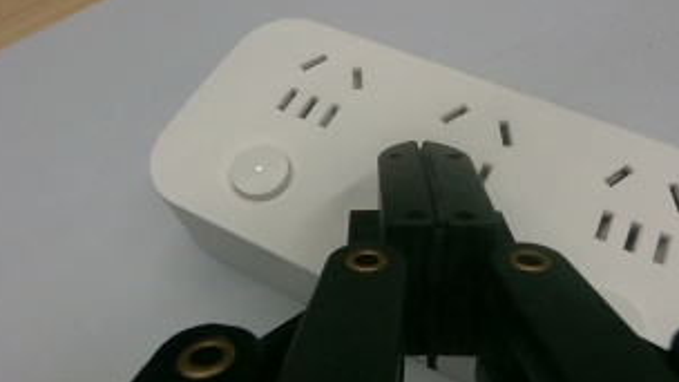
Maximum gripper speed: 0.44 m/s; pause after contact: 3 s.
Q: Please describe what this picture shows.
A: A black gripper with its fingers closed is positioned over a white power strip with several sockets and a round button, resting on a pale surface.
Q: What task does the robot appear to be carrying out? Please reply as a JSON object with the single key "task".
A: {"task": "possibly pressing a button or otherwise interacting with a power strip"}
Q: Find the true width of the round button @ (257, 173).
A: about 14 millimetres
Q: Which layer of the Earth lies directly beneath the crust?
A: The mantle
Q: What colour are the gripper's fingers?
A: The gripper's fingers are black.
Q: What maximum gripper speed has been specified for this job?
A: The specified maximum gripper speed is 0.44 m/s.
